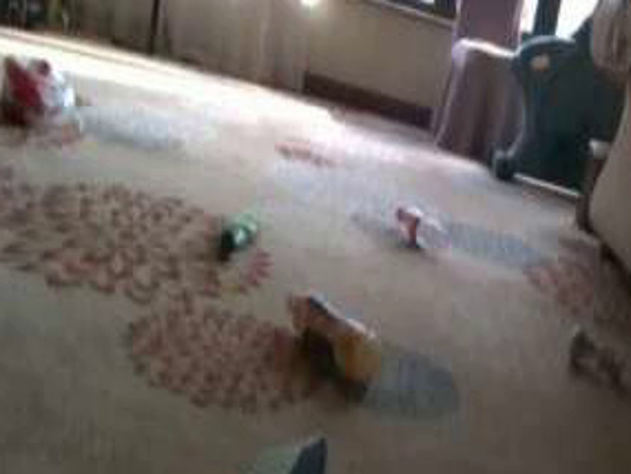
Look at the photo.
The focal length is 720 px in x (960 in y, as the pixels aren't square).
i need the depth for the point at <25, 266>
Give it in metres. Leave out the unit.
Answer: 1.281
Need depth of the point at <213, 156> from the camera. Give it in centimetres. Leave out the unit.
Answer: 224.7
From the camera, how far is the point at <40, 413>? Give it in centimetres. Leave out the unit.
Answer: 93.0
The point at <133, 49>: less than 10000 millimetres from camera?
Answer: yes
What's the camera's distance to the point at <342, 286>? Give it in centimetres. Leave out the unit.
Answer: 151.2
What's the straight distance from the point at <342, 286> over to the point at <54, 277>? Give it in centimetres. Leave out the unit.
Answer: 53.0
